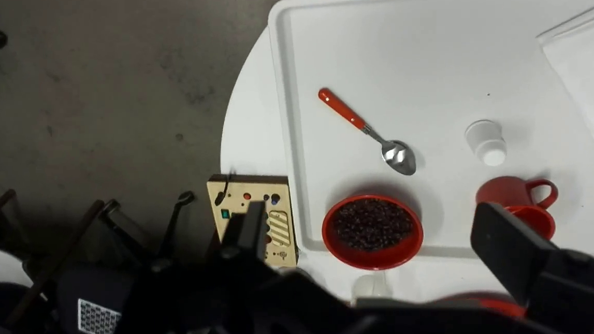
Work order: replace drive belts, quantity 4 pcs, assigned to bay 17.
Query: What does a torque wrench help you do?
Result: It helps you tighten a bolt or nut to a set amount of torque.
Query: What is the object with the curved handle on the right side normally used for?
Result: Holding drinks
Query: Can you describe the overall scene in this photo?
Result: A white tray sits on a white table, seen from above, with a spoon, a small white item and some red dishes on or near it. A red bowl near the tray's edge holds many small dark pieces. Dark gripper parts show at the bottom, and a grey floor is visible to the left.
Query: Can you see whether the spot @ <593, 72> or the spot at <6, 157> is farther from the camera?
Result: The spot at <6, 157>
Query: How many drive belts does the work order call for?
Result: 4 pcs
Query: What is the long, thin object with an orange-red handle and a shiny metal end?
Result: It is a spoon.
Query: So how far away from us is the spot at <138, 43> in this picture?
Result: 1554mm
